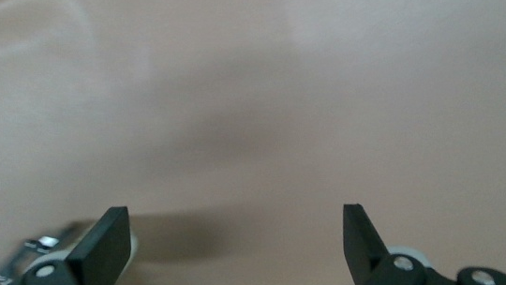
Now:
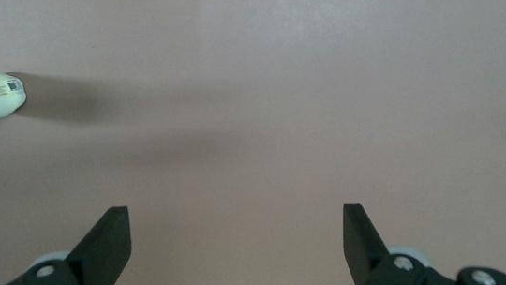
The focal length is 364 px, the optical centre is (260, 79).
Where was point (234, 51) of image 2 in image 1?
[353, 147]
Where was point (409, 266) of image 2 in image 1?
on the gripper
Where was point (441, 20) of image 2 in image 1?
out of view
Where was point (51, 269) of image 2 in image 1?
on the gripper
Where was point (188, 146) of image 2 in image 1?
[319, 267]
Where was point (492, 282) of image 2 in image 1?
on the gripper
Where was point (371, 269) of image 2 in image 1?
on the gripper
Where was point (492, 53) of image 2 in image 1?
out of view
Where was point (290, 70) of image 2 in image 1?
[428, 157]
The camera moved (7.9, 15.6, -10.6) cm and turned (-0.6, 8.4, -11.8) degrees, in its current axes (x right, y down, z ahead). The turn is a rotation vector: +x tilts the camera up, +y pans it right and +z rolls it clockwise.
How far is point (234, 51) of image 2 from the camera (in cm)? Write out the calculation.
Match in image 1: (353, 147)
Lens distortion: small
With the camera's turn undone = (353, 147) rotated by (0.6, -8.4, 11.8) degrees = (283, 153)
Disparity in y = 153 - 51 = 102 px
Pixels from centre = 153 - 79 = 74 px
Depth = (focal length · move down - pixels from centre · move ahead) / disparity = (364 · 15.6 - 74 · (-10.6)) / 102 = (5678.4 - (-784.4)) / 102 = 6462.8 / 102 = 63.4 cm
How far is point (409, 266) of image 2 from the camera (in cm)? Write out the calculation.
Match in image 1: it moves with the camera, so can't triangulate
Depth by eye ≈ 10.2 cm
